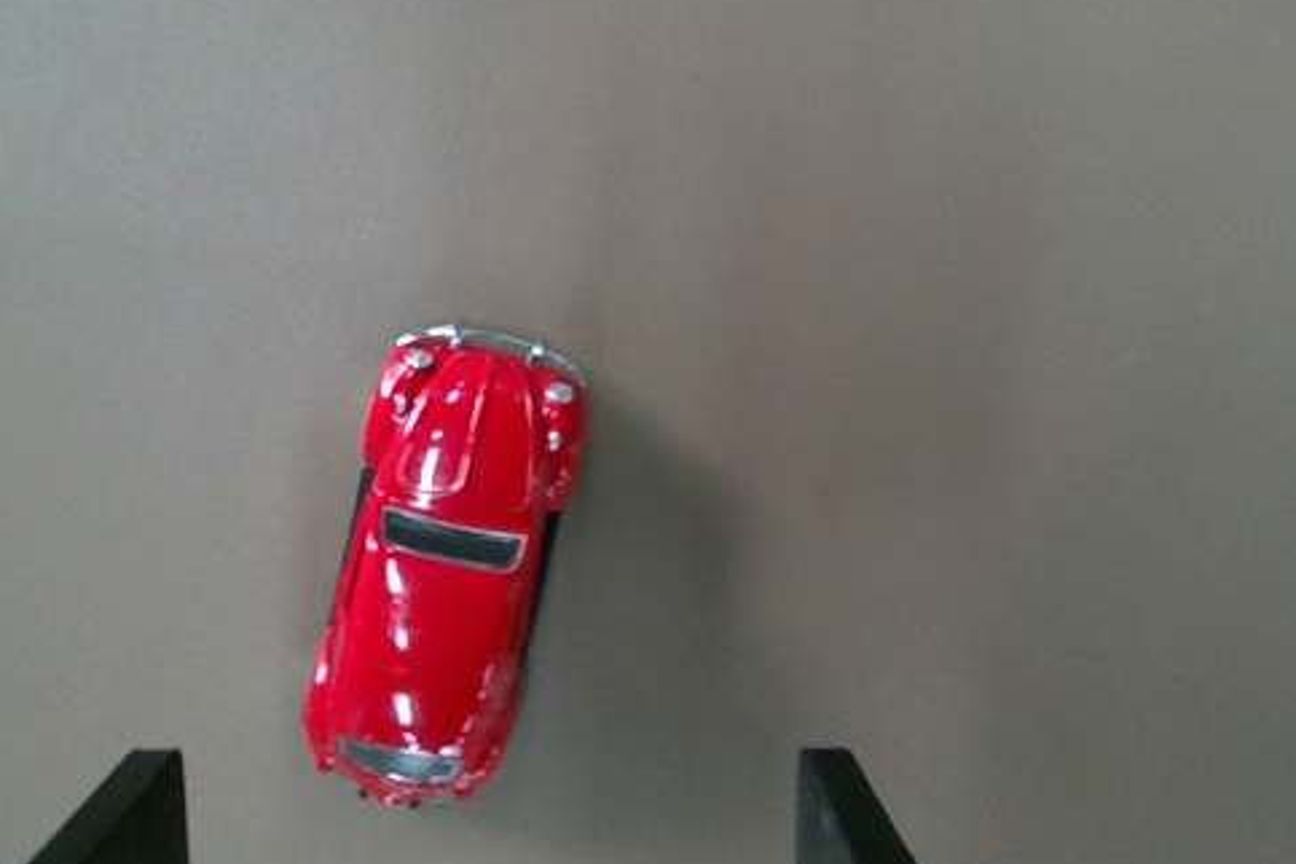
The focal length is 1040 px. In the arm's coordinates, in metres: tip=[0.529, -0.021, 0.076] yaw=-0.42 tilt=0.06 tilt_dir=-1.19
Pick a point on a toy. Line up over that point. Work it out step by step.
Toy: at (449, 564)
Going straight down, the gripper lands at: (498, 636)
Offset right in the picture ≈ -0.010 m
Offset up in the picture ≈ 0.017 m
Picture right, in the arm's axes = (cos(yaw), sin(yaw)) = (cos(-0.42), sin(-0.42)) = (0.913, -0.408)
Picture up, in the arm's axes = (-sin(yaw), cos(yaw)) = (0.408, 0.913)
Move = offset right · picture right + offset up · picture up = -0.010 · (0.913, -0.408) + 0.017 · (0.408, 0.913) = (-0.002, 0.020) m
Target = tip + move = (0.529, -0.021) + (-0.002, 0.020) = (0.527, -0.001) m
Distance to move = √((-0.002)² + 0.020²) = 0.02010 m
Already lined up (within 0.02 m)? 0.02010 ≥ 0.02, so no
